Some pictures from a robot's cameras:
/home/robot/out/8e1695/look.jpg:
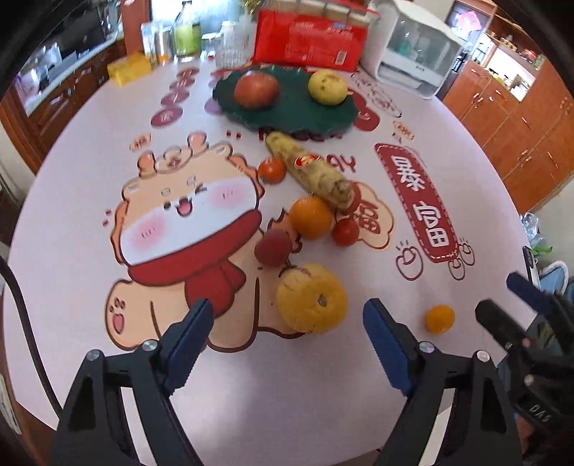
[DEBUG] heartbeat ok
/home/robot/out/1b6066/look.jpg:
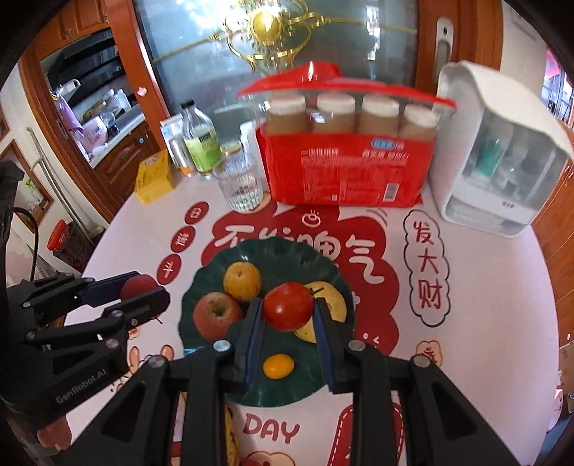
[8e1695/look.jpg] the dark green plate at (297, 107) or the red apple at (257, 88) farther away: dark green plate
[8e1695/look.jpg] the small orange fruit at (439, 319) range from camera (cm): 17.8
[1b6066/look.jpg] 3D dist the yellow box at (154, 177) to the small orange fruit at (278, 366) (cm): 50.6
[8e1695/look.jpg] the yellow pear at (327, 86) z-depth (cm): 28.2
